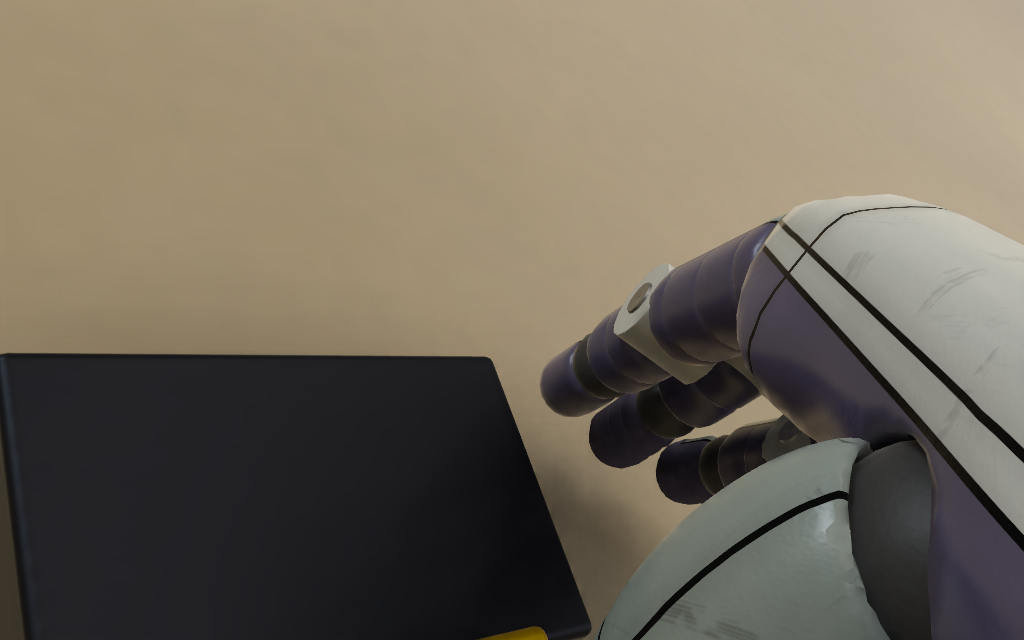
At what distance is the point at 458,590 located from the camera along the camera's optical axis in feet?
0.543

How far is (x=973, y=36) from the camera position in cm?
75.6

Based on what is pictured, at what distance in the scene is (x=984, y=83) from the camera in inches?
27.15

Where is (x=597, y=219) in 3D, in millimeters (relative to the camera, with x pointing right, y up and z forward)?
(26, 31, 298)

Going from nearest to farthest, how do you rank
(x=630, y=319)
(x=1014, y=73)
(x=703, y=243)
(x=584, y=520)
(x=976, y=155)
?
(x=630, y=319), (x=584, y=520), (x=703, y=243), (x=976, y=155), (x=1014, y=73)

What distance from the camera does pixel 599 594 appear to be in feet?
0.699

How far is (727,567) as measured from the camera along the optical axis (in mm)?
82

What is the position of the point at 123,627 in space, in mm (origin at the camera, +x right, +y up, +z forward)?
(-53, -42, 131)

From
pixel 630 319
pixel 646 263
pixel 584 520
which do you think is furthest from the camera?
pixel 646 263

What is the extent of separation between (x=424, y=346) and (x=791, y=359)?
0.424 feet

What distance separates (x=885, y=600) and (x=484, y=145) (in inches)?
8.85

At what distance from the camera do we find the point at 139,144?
0.210 metres

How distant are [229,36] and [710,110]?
21.1 cm

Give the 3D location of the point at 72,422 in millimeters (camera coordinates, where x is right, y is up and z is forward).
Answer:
(-65, -15, 143)

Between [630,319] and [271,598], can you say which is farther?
[630,319]

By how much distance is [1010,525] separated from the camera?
6.5 cm

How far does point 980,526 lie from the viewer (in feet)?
0.220

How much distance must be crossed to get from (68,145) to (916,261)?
0.169 meters

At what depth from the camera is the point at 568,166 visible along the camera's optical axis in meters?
0.306

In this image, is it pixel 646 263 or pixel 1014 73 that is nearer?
pixel 646 263

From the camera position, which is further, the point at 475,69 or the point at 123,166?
the point at 475,69

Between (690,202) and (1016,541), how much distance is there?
11.09 inches

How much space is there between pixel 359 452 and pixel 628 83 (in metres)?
0.234
